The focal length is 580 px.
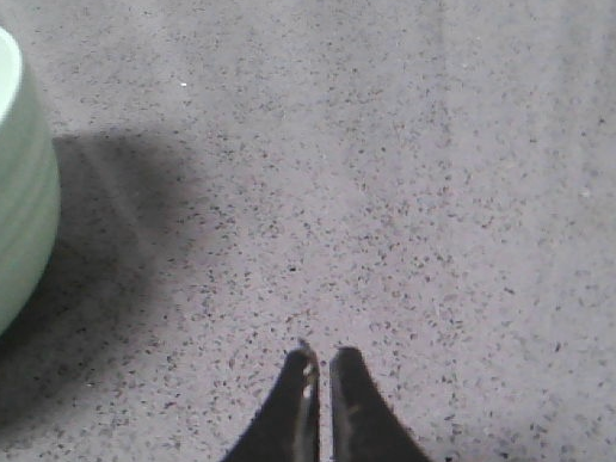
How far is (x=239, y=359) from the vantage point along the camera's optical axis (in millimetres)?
229

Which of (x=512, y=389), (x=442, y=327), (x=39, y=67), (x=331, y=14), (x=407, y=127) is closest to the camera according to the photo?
(x=512, y=389)

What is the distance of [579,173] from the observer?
0.860 ft

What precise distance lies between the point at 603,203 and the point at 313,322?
13.3 cm

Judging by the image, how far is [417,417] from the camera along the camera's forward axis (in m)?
0.20

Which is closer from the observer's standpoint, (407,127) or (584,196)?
(584,196)

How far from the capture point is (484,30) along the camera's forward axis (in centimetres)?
36.0

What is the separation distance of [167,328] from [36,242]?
6.1 centimetres

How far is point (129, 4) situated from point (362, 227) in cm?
34.4

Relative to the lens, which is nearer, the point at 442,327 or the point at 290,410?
the point at 290,410

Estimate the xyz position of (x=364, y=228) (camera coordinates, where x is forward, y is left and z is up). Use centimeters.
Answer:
(26.4, -2.6, 0.1)

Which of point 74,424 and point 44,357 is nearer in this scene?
point 74,424

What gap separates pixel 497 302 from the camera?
224 mm

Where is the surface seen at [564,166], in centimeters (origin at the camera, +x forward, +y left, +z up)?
(26.7, -11.7, 2.9)

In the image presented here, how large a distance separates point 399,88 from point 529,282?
152mm

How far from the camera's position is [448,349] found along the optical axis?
8.45 inches

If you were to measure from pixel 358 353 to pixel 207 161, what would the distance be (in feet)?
0.77

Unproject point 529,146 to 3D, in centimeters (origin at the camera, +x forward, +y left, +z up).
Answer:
(28.1, -10.6, 4.1)

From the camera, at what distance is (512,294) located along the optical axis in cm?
22.5

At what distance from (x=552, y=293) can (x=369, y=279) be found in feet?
0.23

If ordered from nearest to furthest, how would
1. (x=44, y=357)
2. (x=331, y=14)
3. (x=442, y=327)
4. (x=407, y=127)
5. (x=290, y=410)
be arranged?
1. (x=290, y=410)
2. (x=442, y=327)
3. (x=44, y=357)
4. (x=407, y=127)
5. (x=331, y=14)

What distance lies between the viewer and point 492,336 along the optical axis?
21.5 centimetres

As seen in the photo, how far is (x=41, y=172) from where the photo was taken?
221mm
